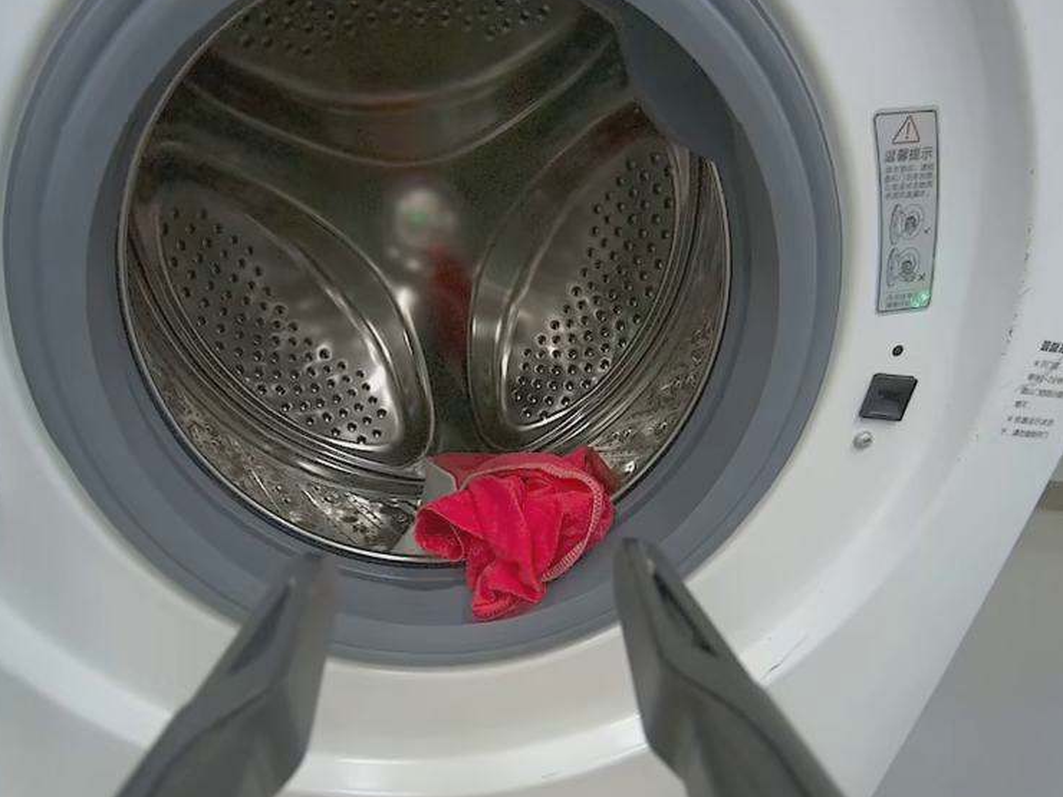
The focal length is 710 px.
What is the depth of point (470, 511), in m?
0.354
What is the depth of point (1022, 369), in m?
0.287
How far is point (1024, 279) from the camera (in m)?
0.268
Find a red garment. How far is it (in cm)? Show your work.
Position in the image: (525, 514)
Endpoints: (417, 539), (606, 531)
Size in the image = √((606 - 417)² + (539 - 531)²) = 189 px
Physical size ≈ 9.7 cm
Distance from the camera = focal length · physical size / size in the image = 710 · 9.7 / 189 = 36.4 cm
